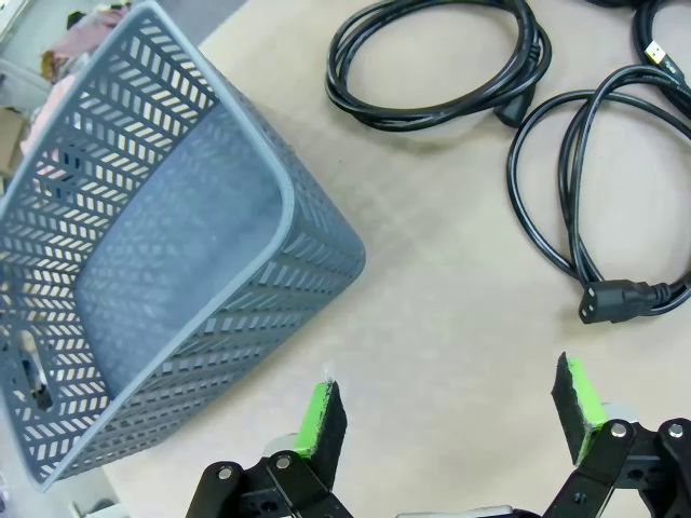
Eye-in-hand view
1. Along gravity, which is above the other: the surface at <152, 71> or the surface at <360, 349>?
the surface at <152, 71>
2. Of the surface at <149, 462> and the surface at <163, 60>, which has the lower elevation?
the surface at <149, 462>
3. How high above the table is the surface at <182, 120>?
about 2.3 cm
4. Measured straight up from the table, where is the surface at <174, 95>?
about 4.7 cm
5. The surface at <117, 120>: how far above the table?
about 7.4 cm
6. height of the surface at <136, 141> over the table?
about 4.4 cm
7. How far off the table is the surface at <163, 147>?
about 1.8 cm
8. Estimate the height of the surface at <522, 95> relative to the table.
about 1.7 cm
